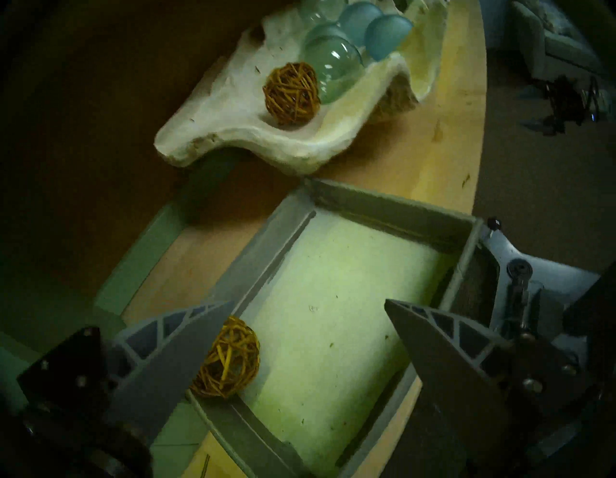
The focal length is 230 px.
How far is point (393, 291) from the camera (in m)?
0.23
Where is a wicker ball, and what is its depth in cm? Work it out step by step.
Location: (291, 93)
Endpoints: (286, 64), (295, 124)
Size in pixels = √((295 − 286)² + (124 − 64)²) = 61 px
Actual size ≈ 7.7 cm
Distance = focal length × actual size / size in pixels = 230 × 7.7 / 61 = 29.0 cm
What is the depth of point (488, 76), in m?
1.59
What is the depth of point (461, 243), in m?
0.21
